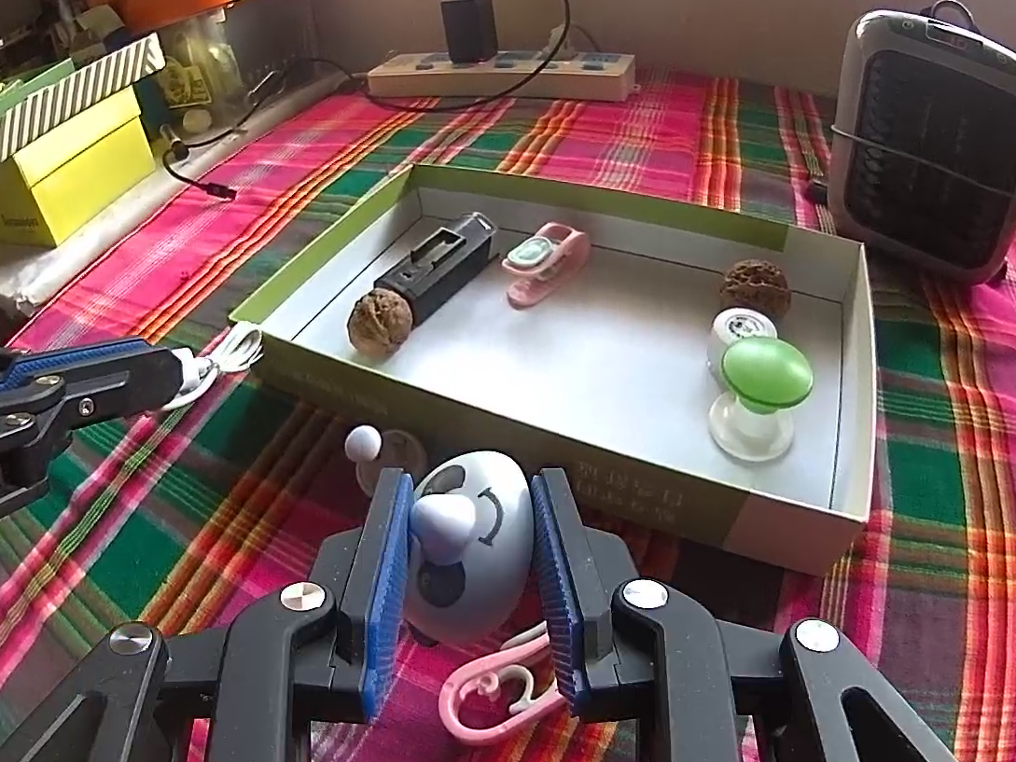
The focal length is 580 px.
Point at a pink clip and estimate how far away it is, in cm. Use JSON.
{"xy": [554, 252], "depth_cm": 25.5}
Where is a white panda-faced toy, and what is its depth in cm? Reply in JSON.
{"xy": [471, 513], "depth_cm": 10.9}
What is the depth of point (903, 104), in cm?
20.1
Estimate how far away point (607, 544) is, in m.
0.094
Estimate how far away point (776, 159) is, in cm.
34.9
